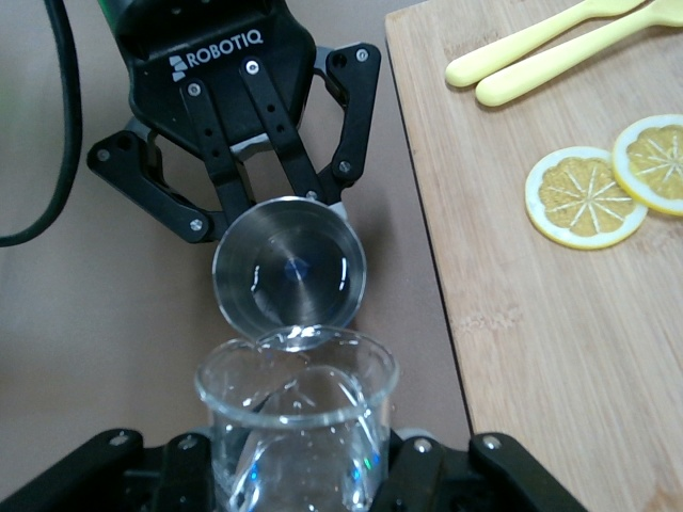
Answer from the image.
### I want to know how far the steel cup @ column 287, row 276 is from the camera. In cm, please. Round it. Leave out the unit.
16

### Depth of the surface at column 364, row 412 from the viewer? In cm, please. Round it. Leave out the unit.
12

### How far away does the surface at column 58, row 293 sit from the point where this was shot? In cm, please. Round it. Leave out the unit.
32

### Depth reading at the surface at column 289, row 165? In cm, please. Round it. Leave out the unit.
16

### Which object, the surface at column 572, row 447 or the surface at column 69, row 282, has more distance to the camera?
surface at column 69, row 282

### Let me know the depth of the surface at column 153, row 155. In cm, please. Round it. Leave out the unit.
18

